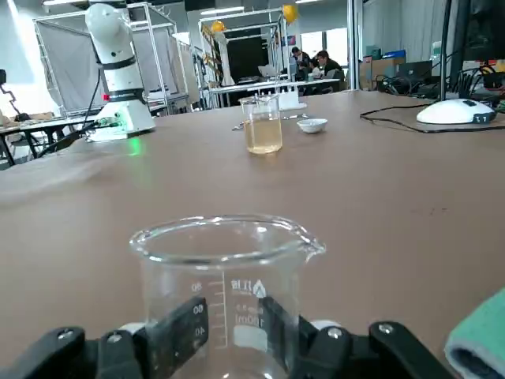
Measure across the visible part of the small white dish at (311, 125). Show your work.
True size ≈ 5.9 cm
Edges: (298, 125), (325, 125)
Size in the image = 325 - 298 = 27 px
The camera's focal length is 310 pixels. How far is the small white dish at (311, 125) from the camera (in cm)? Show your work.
Depth = focal length · true size / size in the image = 310 · 5.9 / 27 = 67.7 cm
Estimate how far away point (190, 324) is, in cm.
9.5
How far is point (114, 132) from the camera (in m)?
1.006
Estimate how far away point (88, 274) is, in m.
0.251
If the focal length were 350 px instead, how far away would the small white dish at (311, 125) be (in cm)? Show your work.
Depth = focal length · true size / size in the image = 350 · 5.9 / 27 = 76.5 cm
